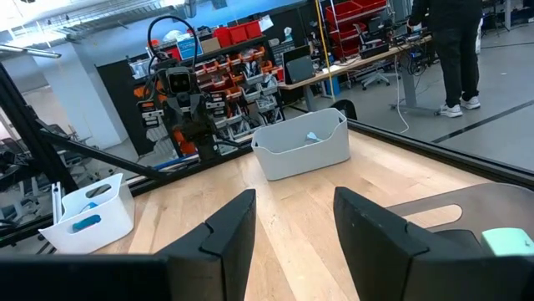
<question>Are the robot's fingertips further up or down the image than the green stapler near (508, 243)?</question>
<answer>Up.</answer>
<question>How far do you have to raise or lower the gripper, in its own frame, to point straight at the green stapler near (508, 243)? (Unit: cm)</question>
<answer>8 cm down.</answer>
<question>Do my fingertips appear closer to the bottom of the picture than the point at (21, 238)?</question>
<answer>Nope.</answer>
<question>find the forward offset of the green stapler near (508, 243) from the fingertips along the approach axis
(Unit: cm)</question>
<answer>7 cm.</answer>
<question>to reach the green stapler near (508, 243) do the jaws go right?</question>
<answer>Yep.</answer>
